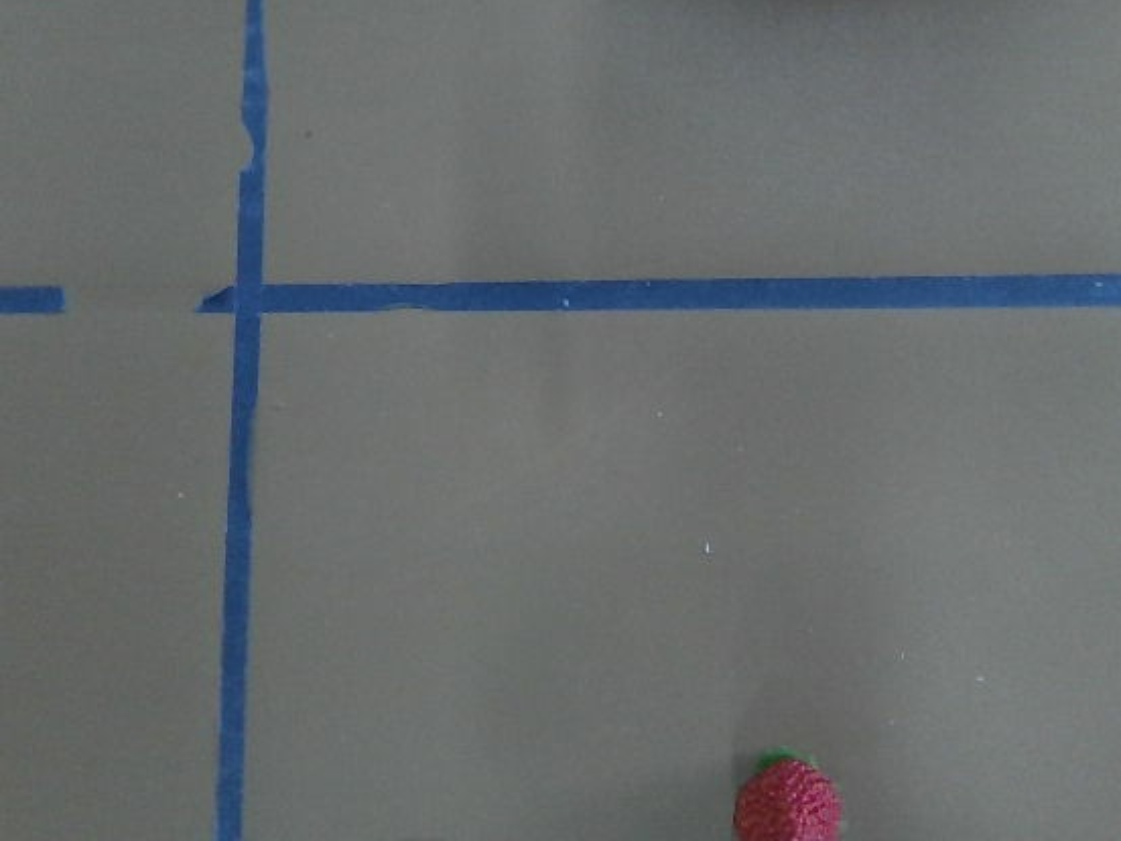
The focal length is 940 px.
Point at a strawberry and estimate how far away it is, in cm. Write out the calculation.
Pixel: (786, 801)
Endpoints: (738, 796), (837, 796)
Span in pixels = 837 − 738 = 99 px
True span ≈ 2.9 cm
Distance = focal length × true span / span in pixels = 940 × 2.9 / 99 = 27.5 cm
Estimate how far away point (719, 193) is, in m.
0.30
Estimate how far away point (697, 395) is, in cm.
30.0
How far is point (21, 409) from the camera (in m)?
0.34
